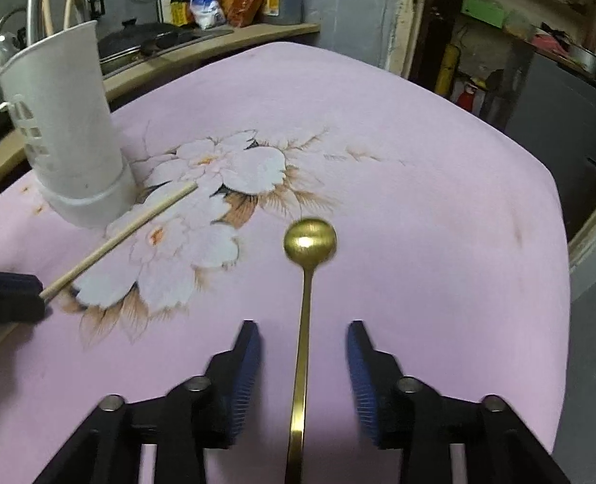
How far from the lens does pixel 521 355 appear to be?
0.380 feet

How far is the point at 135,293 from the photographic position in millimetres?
137

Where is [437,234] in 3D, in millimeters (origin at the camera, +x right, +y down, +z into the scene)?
(87, -5, 169)

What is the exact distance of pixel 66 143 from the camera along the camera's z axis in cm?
12.4

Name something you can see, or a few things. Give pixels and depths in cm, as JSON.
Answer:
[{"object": "gold spoon", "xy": [304, 316], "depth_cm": 13.5}, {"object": "holder", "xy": [67, 124], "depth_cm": 11.7}, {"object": "pink floral tablecloth", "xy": [422, 172], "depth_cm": 21.0}]

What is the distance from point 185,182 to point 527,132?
1112 mm

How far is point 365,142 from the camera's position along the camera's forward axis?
0.228 meters

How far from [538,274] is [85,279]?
0.946 feet

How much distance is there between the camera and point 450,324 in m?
0.130

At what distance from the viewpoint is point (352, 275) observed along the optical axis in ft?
0.490

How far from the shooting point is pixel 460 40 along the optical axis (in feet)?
4.238

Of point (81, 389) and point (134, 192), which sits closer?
point (81, 389)

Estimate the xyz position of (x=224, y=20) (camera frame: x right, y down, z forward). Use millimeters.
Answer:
(-210, -643, 652)

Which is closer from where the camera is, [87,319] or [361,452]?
[361,452]

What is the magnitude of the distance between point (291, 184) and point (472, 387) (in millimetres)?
161

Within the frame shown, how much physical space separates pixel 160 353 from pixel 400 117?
28.0 centimetres

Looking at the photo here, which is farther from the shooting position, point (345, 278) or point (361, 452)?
point (345, 278)

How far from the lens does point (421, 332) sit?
128 millimetres
